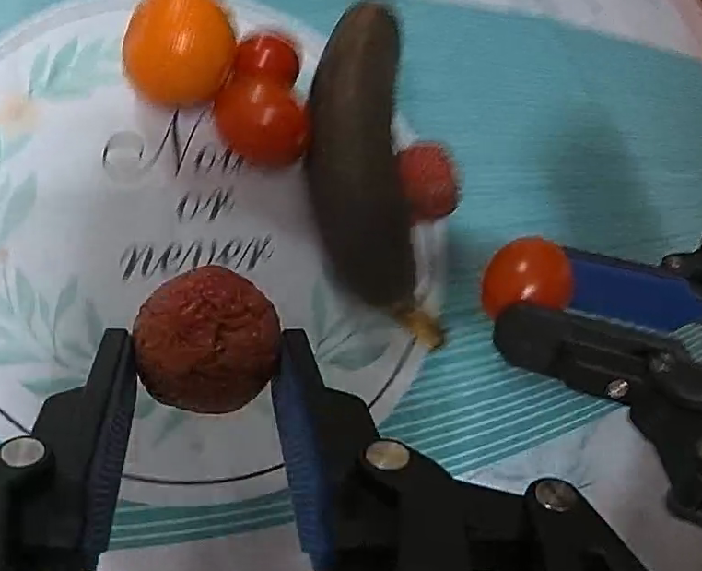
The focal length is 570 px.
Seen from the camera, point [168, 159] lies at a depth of 19 centimeters.
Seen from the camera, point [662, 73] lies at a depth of 38 centimeters.
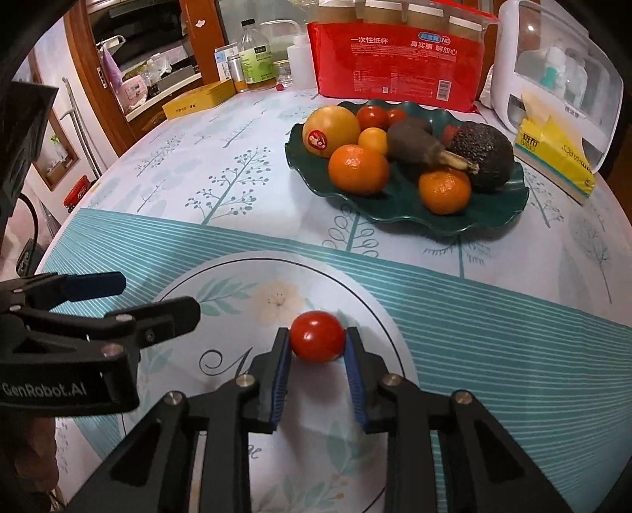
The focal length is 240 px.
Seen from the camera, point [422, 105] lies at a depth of 31 centimeters.
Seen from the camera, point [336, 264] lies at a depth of 15 centimeters.
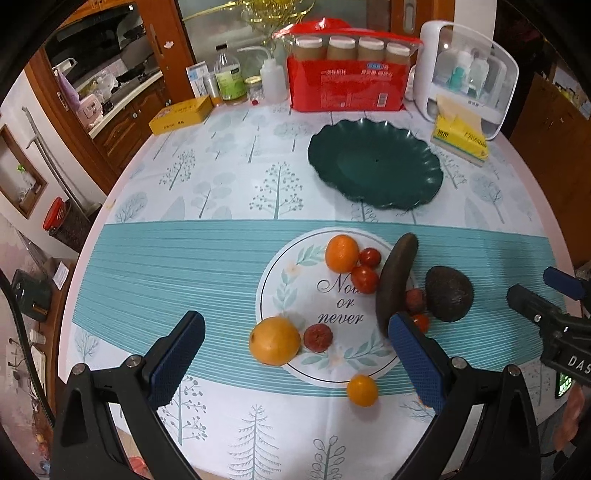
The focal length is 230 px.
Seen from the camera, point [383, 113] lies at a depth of 46 centimeters.
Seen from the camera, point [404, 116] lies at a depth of 45 centimeters.
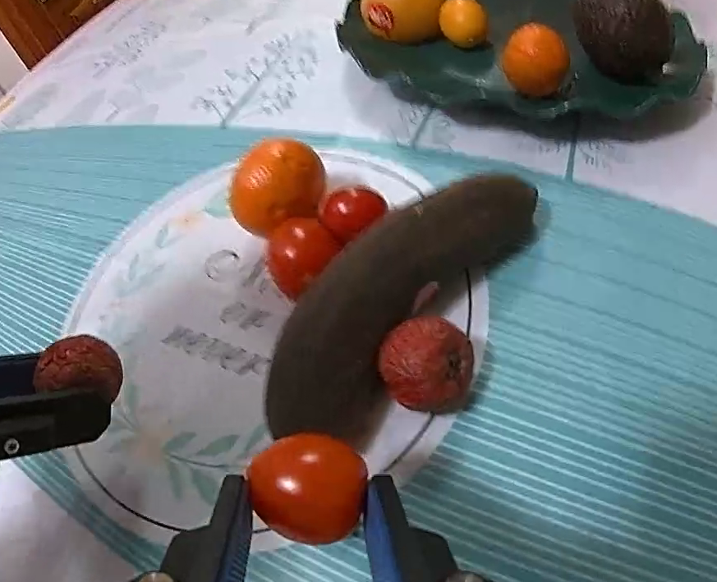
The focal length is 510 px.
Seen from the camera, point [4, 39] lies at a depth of 106 centimeters.
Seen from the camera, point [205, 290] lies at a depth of 22 centimeters.
